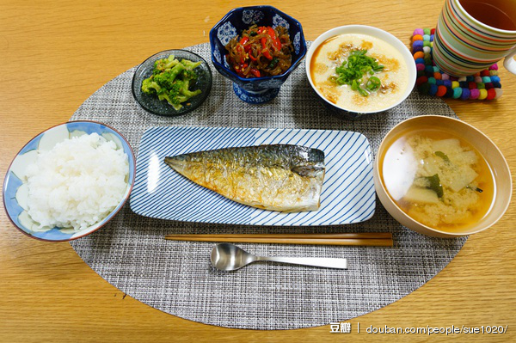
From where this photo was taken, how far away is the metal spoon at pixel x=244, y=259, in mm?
409

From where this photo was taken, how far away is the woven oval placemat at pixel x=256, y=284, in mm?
404

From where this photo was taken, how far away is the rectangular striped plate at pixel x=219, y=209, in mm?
425

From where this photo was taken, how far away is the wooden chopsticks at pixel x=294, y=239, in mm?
415

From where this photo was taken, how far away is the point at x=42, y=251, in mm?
427

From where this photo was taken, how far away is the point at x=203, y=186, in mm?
435

